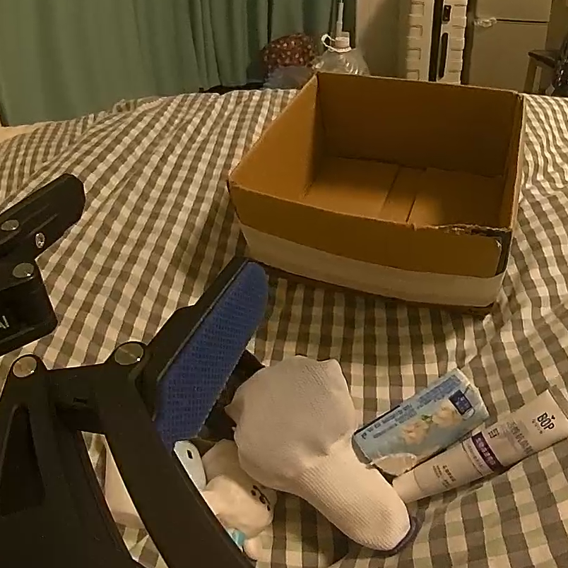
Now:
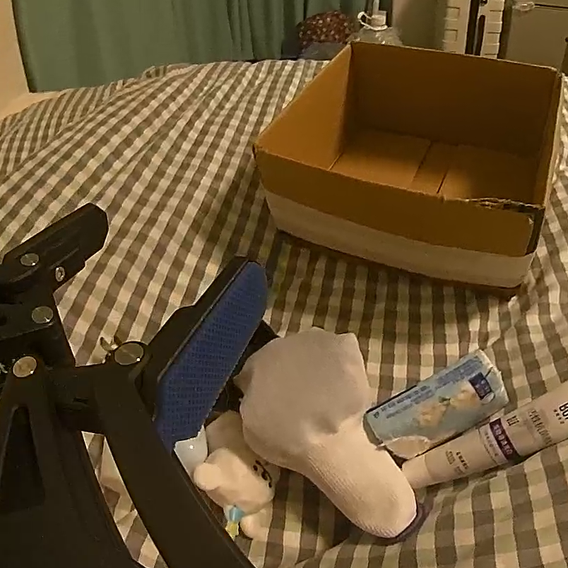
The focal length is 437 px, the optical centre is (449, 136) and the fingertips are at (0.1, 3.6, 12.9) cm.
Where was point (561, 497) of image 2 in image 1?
[545, 501]
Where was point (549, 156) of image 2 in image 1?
[515, 176]
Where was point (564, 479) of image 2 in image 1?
[546, 485]
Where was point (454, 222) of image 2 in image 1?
[425, 248]
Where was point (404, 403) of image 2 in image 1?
[389, 423]
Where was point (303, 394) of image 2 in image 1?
[293, 419]
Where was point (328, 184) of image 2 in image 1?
[300, 217]
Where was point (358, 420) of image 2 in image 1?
[347, 441]
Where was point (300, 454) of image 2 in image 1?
[294, 476]
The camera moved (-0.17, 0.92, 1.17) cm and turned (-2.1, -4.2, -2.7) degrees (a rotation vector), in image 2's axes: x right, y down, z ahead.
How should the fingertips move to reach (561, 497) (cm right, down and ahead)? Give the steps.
Match in image 1: (545, 501)
Lens distortion: too large to triangulate
Depth ≈ 14.5 cm
Right of the camera ≈ 5.2 cm
Down from the camera ≈ 16.7 cm
From the fingertips = (right, down, depth) − fingertips = (5.2, 16.7, 14.5) − (0.1, 3.6, 12.9) = (5.1, 13.1, 1.6) cm
Is that point where the fingertips would close? no
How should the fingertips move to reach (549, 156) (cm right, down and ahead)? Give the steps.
Match in image 1: (515, 176)
Lens distortion: small
Corrected for the turn = (515, 176) rotated by (2.1, 4.2, 2.7) degrees = (546, 164)
Shift in y = 164 − 156 = 8 px, too small to triangulate
Depth ≈ 31.4 cm
Right of the camera ≈ 7.4 cm
Down from the camera ≈ 1.5 cm
From the fingertips = (right, down, depth) − fingertips = (7.4, 1.5, 31.4) − (0.1, 3.6, 12.9) = (7.3, -2.1, 18.5) cm
Is that point where the fingertips would close? no
